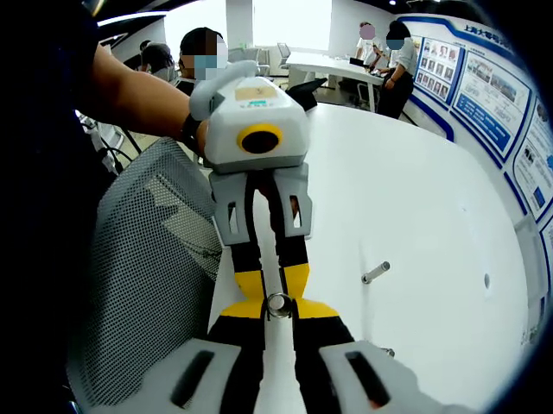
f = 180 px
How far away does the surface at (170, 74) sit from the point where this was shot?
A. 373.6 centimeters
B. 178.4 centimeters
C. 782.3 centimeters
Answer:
B. 178.4 centimeters
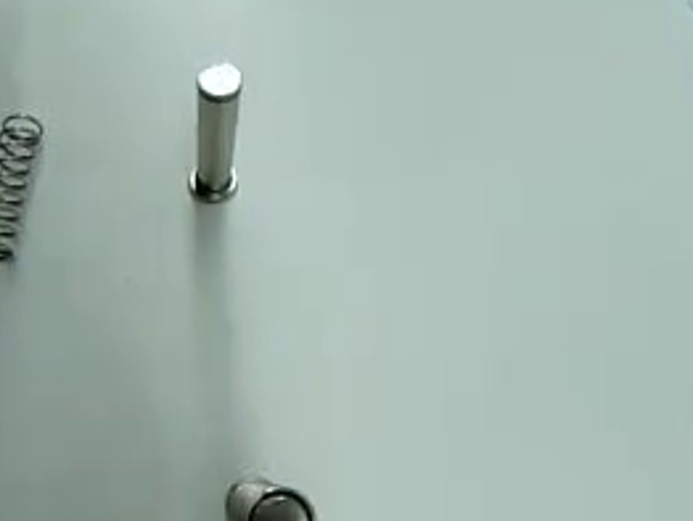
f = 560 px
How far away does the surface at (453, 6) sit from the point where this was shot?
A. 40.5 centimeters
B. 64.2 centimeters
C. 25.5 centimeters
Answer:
C. 25.5 centimeters
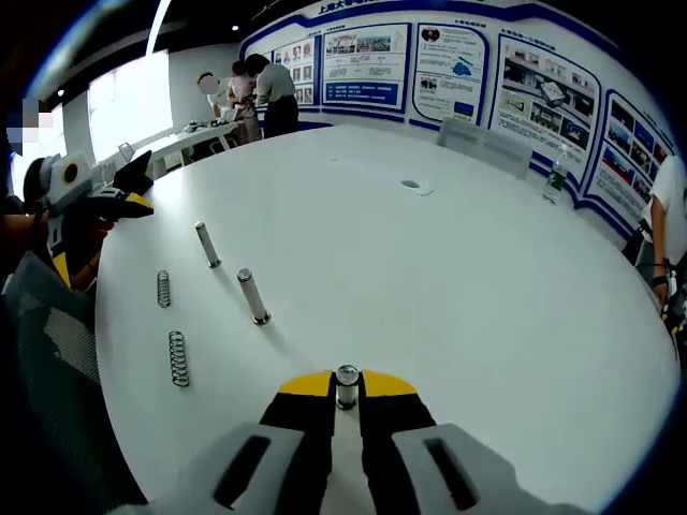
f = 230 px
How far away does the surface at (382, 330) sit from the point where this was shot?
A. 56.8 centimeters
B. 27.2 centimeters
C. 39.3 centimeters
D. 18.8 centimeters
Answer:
D. 18.8 centimeters
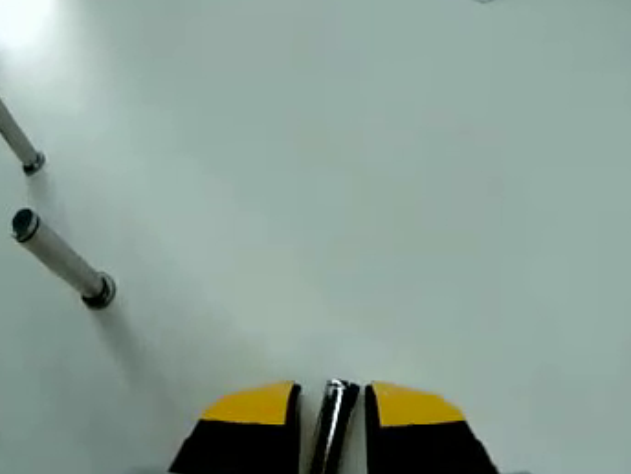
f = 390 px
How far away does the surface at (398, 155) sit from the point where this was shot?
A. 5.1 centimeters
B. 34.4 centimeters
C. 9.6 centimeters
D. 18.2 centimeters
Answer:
D. 18.2 centimeters
